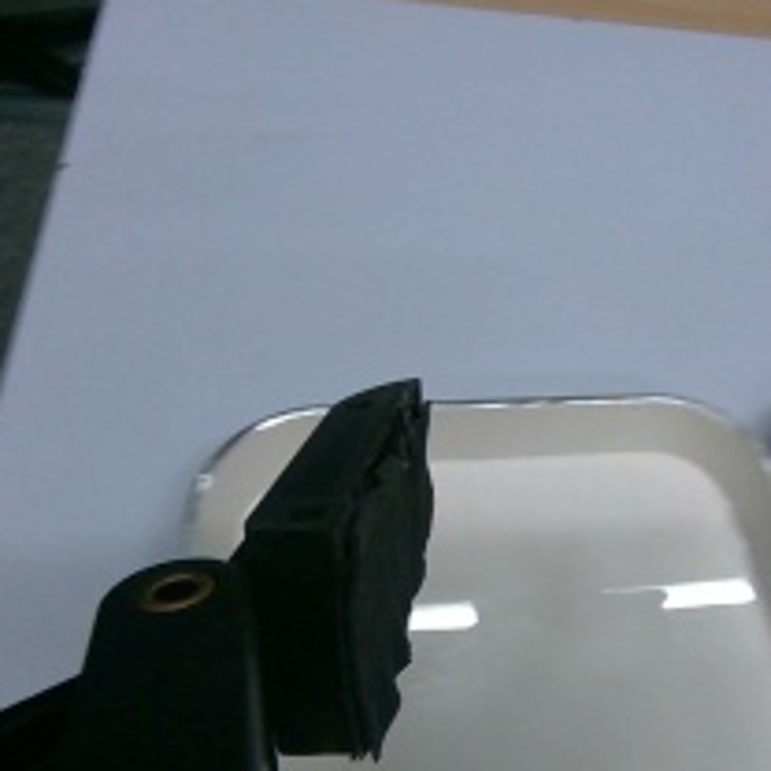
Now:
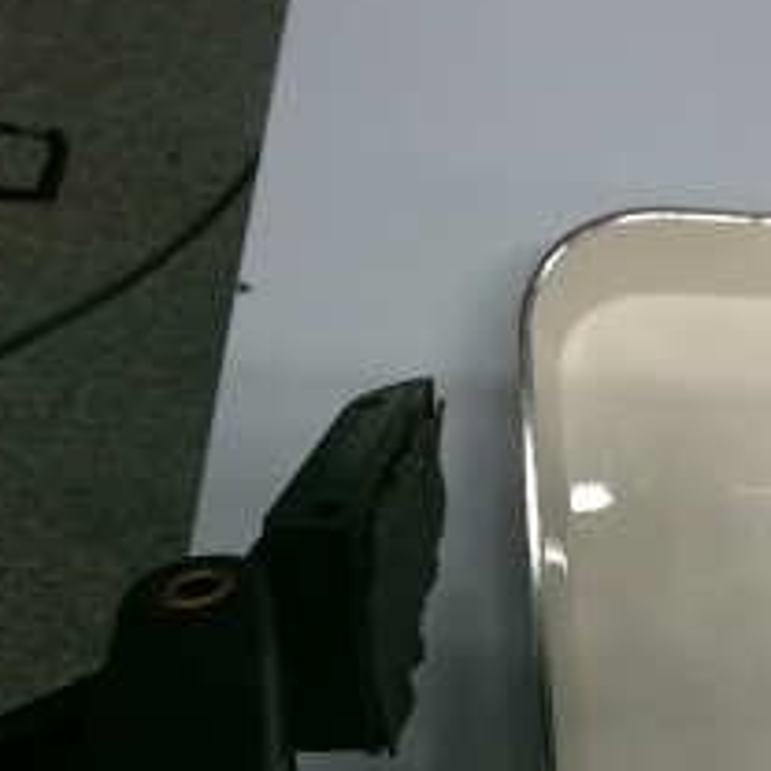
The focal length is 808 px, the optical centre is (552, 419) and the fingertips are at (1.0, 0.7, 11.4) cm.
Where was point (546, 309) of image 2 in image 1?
[216, 505]
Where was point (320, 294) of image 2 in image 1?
[50, 496]
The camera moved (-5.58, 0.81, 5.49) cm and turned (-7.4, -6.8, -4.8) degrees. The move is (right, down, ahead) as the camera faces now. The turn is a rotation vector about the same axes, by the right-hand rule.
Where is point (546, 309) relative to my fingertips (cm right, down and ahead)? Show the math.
Same point in image 1: (216, 505)
Lens distortion: small
Corrected for the turn = (216, 505) rotated by (7.4, 6.8, 4.8) degrees = (323, 376)
Shift in x = 323 - 546 = -223 px
Pixels from centre = 323 - 552 = -229 px
Depth = (focal length · move right - pixels from centre · move ahead) / shift = (808 · (-5.58) - (-229) · 5.49) / (-223) = (-4508.64 - (-1257.21)) / (-223) = -3251.43 / (-223) = 14.6 cm
Right of the camera = (x - centre x) · depth / focal length = (546 - 552) · 14.6 / 808 = -0.1 cm
Down from the camera = (y - centre y) · depth / focal length = (309 - 419) · 14.6 / 808 = -2.0 cm
From the fingertips = (right, down, depth) - fingertips = (-0.1, -2.0, 14.6) - (1.0, 0.7, 11.4) = (-1.1, -2.7, 3.2) cm
Would the fingertips close on that exact spot? no
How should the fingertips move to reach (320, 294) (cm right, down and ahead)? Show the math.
Same point in image 1: (50, 496)
Lens distortion: small
Corrected for the turn = (50, 496) rotated by (7.4, 6.8, 4.8) degrees = (175, 354)
Shift in x = 175 - 320 = -145 px
Pixels from centre = 175 - 552 = -377 px
Depth = (focal length · move right - pixels from centre · move ahead) / shift = (808 · (-5.58) - (-377) · 5.49) / (-145) = (-4508.64 - (-2069.73)) / (-145) = -2438.91 / (-145) = 16.8 cm
Right of the camera = (x - centre x) · depth / focal length = (320 - 552) · 16.8 / 808 = -4.8 cm
Down from the camera = (y - centre y) · depth / focal length = (294 - 419) · 16.8 / 808 = -2.6 cm
From the fingertips = (right, down, depth) - fingertips = (-4.8, -2.6, 16.8) - (1.0, 0.7, 11.4) = (-5.8, -3.3, 5.4) cm
Would the fingertips close on that exact spot? no
